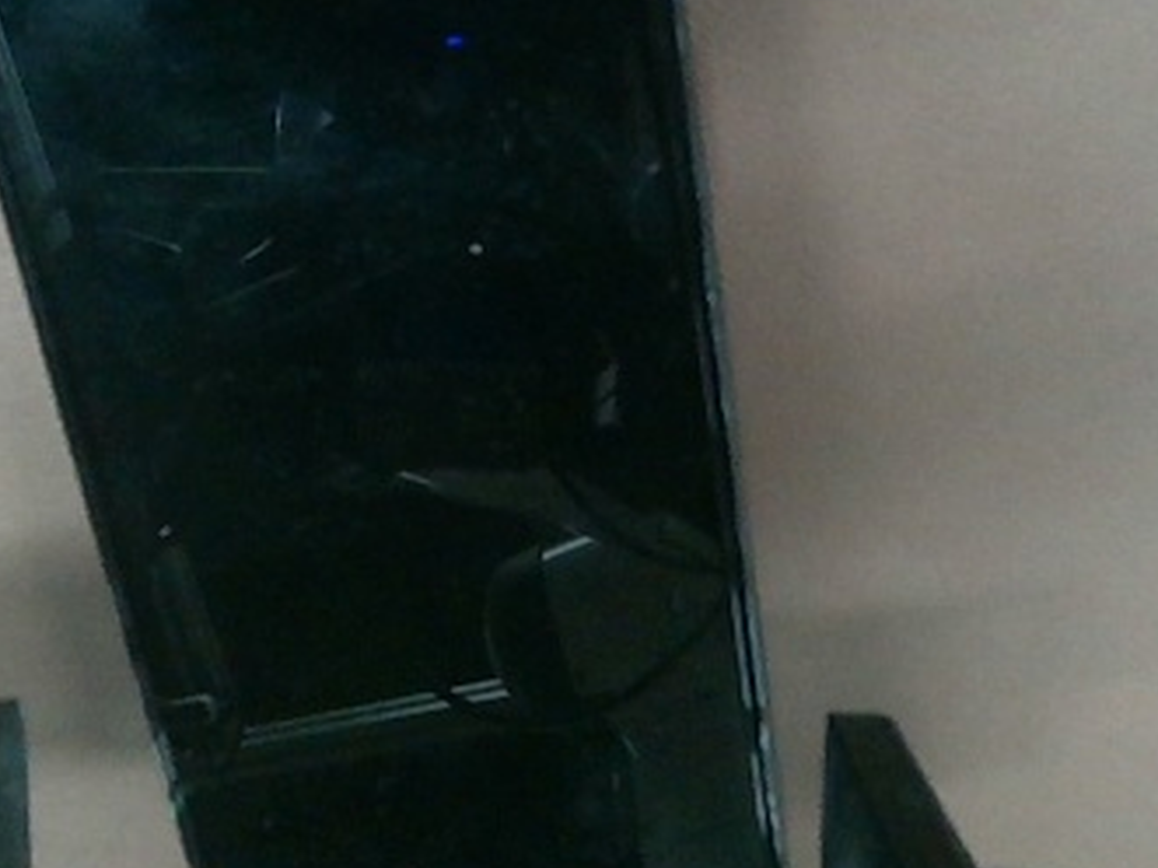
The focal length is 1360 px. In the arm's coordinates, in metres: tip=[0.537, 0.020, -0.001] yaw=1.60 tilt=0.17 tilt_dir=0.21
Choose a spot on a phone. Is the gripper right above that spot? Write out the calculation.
Phone: pixel (334, 124)
Spot straight below the gripper: (437, 743)
Gap right in the image ~ -0.007 m
Gap up in the image ~ 0.080 m
Image right, in the arm's axes = (cos(yaw), sin(yaw)) = (cos(1.60), sin(1.60)) = (-0.029, 1.000)
Image up, in the arm's axes = (-sin(yaw), cos(yaw)) = (-1.000, -0.029)
Move = gap right * image right + gap up * image up = -0.007 * (-0.029, 1.000) + 0.080 * (-1.000, -0.029) = (-0.080, -0.009) m
Target = tip + move = (0.537, 0.020) + (-0.080, -0.009) = (0.457, 0.011) m
Length of the move = sqrt((-0.080)**2 + (-0.009)**2) = 0.081 m
Lined up (within 0.02 m)? 0.081 >= 0.02, so no
